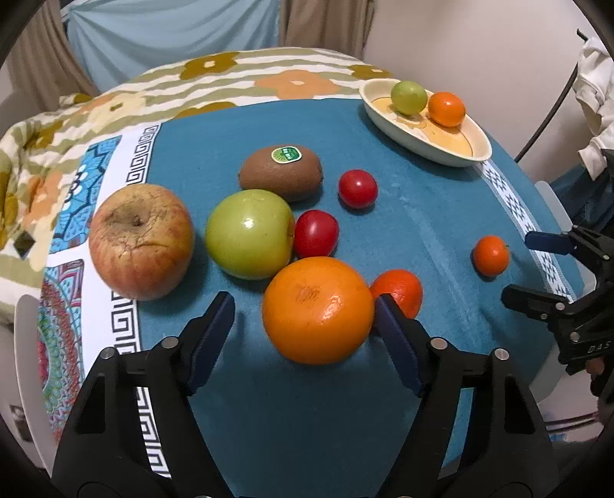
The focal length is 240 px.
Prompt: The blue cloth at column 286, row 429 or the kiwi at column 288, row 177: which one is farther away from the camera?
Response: The kiwi

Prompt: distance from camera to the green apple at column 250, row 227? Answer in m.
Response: 0.118 meters

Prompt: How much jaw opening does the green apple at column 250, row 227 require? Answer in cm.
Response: 5.0 centimeters

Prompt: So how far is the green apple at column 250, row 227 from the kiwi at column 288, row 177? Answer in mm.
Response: 58 millimeters

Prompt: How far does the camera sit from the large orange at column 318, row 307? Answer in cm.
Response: 10.1 centimeters

